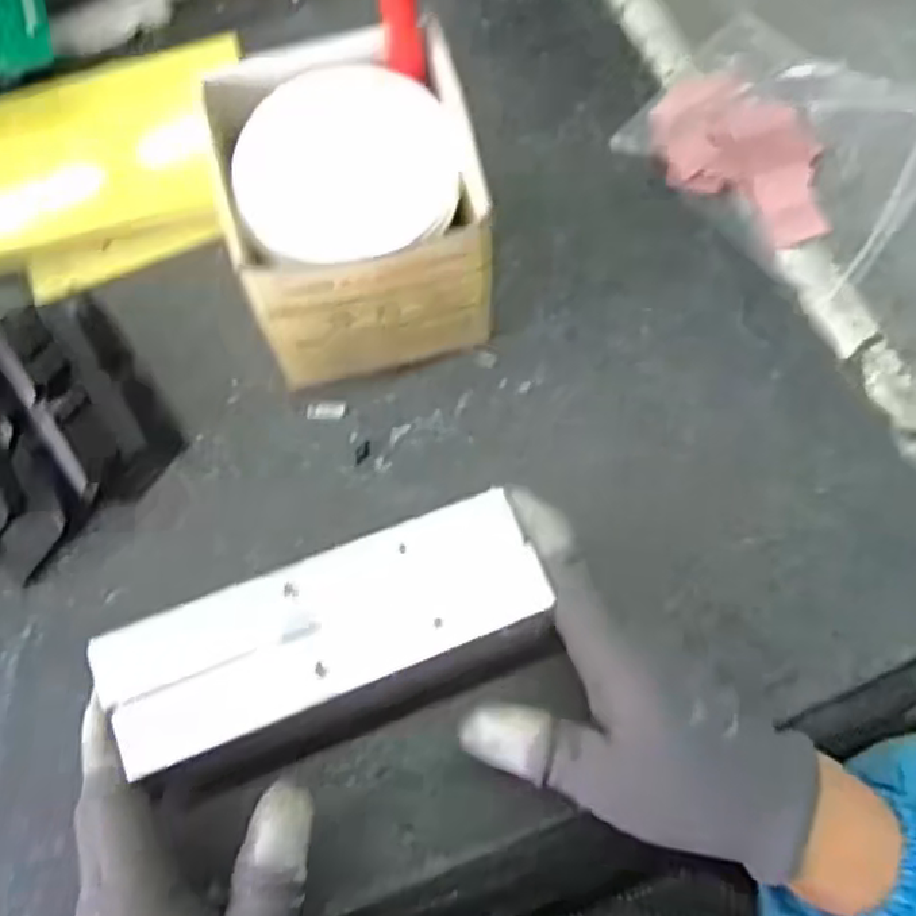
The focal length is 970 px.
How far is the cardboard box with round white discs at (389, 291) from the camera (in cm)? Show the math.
Opposite edges: (309, 40), (387, 371)
True size: about 15.7 cm
Apparent size = sqrt((387 - 309)^2 + (371 - 40)^2) = 340 px
Distance = focal length * true size / apparent size = 970 * 15.7 / 340 = 44.8 cm
